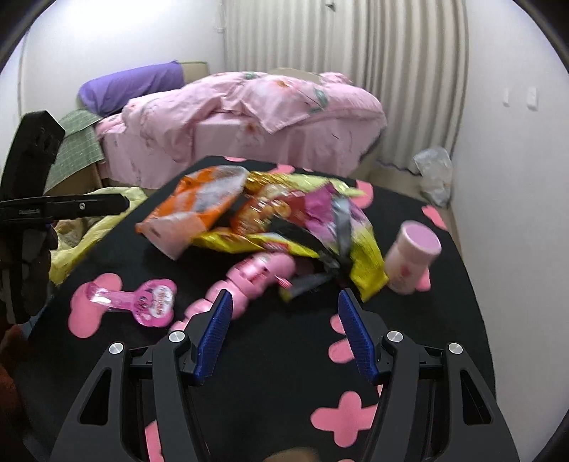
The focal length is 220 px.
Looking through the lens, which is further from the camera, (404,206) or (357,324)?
(404,206)

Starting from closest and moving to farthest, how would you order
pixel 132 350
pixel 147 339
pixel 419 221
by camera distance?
pixel 132 350
pixel 147 339
pixel 419 221

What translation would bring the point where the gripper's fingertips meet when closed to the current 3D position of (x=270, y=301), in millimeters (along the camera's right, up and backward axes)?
(-15, -24, -75)

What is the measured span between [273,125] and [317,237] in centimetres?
33.0

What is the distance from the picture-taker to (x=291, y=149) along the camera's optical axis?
0.49 metres

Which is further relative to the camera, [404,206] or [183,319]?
[404,206]

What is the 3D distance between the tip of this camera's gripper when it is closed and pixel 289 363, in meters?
0.07

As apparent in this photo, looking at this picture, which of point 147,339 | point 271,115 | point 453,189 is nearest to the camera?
point 147,339

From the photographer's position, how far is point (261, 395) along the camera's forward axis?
137mm

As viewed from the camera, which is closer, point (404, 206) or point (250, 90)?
point (404, 206)

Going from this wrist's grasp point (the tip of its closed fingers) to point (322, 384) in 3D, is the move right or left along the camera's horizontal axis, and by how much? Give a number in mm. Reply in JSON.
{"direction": "right", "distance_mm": 29}

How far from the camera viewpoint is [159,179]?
871 mm

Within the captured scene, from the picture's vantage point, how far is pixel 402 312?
8.01 inches

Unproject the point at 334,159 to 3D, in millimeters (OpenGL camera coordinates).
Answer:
(134, 215, -559)

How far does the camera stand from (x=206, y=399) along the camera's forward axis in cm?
12.7

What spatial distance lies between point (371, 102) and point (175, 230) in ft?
2.86

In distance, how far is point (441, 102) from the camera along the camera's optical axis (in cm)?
133.0

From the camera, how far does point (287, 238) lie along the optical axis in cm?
20.5

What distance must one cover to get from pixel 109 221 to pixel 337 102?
60.4 centimetres

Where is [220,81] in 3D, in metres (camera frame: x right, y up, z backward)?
(-0.220, 0.543, -0.590)

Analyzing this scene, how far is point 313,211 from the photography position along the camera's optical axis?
0.22 meters

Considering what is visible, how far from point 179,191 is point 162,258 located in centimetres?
11.4

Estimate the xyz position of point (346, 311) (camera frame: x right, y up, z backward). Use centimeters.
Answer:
(3.1, -3.6, -10.2)

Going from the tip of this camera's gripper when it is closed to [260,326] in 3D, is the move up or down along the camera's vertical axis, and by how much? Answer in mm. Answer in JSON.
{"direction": "down", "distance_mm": 41}

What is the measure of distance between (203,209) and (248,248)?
7.3 cm

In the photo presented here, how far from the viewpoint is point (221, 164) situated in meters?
0.43

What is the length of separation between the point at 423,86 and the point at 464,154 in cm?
76.9
